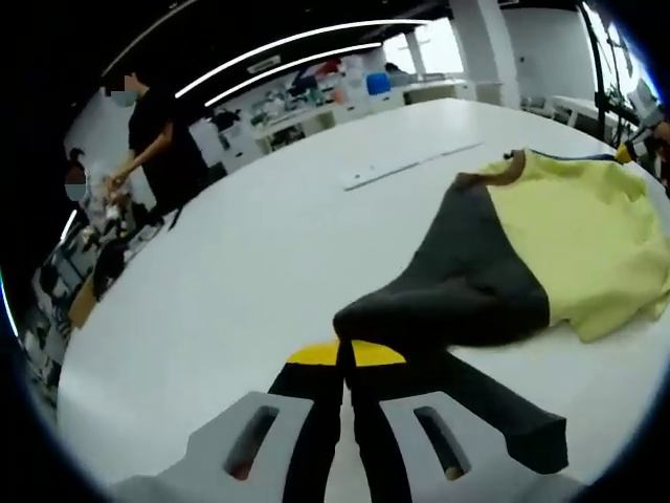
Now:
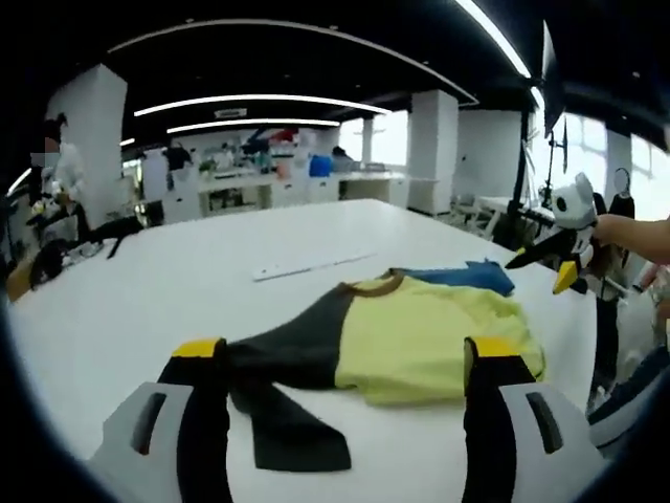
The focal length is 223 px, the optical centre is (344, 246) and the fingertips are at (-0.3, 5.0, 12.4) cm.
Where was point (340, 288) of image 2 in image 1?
[462, 180]
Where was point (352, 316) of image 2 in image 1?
[502, 212]
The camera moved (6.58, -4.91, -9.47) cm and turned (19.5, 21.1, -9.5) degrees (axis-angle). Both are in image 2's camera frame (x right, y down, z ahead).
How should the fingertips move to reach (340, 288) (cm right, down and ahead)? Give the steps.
Match in image 1: (462, 180)
Lens distortion: too large to triangulate
Depth ≈ 39.2 cm
Right of the camera ≈ -0.7 cm
Down from the camera ≈ 7.6 cm
Offset = (right, down, depth) - fingertips = (-0.7, 7.6, 39.2) - (-0.3, 5.0, 12.4) = (-0.4, 2.6, 26.8) cm
Between the fingers? no
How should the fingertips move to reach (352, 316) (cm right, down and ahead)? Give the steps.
Match in image 1: (502, 212)
Lens distortion: too large to triangulate
Depth ≈ 32.6 cm
Right of the camera ≈ 1.2 cm
Down from the camera ≈ 10.7 cm
Offset = (right, down, depth) - fingertips = (1.2, 10.7, 32.6) - (-0.3, 5.0, 12.4) = (1.5, 5.7, 20.2) cm
Between the fingers? no
